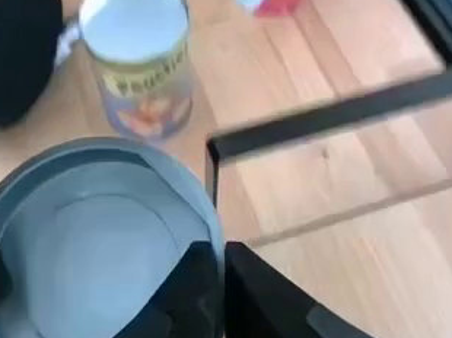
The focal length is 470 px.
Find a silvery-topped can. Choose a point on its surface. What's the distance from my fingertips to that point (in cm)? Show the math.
Where the fingertips would meet: at (214, 261), depth: about 11.0 cm
Silvery-topped can: at (131, 12), depth: about 28.7 cm
Ahead = object depth - fingertip depth = 28.7 - 11.0 = 17.7 cm
Right of the fingertips: about -3.3 cm
Down from the fingertips: about -12.0 cm
Distance = sqrt(ahead^2 + right^2 + down^2) = sqrt(17.7^2 + (-3.3)^2 + (-12.0)^2) = 21.6 cm
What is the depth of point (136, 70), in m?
0.278
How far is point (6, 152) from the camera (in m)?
0.360
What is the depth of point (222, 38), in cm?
39.1
